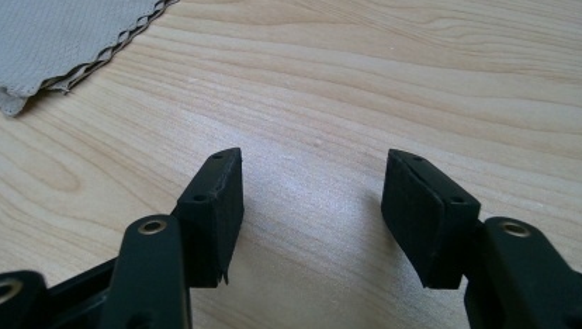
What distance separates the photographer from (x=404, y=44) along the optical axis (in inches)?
5.98

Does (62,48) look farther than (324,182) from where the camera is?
Yes

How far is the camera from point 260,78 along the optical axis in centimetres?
13.9

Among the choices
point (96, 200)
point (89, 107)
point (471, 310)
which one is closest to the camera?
point (471, 310)

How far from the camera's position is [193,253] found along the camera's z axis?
0.069m

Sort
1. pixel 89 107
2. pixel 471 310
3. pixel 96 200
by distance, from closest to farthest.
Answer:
pixel 471 310
pixel 96 200
pixel 89 107

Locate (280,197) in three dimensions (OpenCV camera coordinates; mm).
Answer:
(-4, 12, 110)

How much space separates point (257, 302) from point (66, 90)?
4.82 inches

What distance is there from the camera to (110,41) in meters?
0.149

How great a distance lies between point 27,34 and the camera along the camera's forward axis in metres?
0.151

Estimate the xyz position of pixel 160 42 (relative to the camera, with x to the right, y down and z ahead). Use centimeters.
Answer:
(-6.4, -6.0, 15.0)

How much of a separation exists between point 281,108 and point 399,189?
65 millimetres

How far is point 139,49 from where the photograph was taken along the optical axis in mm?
147

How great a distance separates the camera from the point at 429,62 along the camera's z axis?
14.6cm

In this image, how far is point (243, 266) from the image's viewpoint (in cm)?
9.9

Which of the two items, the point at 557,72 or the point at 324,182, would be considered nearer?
the point at 324,182

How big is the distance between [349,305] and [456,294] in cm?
3.4

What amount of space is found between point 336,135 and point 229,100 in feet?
0.159

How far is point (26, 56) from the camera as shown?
5.63 inches

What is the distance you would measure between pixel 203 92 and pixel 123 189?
52 mm

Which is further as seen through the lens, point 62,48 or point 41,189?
point 62,48

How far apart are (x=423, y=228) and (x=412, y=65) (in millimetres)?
99

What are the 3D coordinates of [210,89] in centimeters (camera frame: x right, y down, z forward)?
(-3.6, -3.3, 13.5)
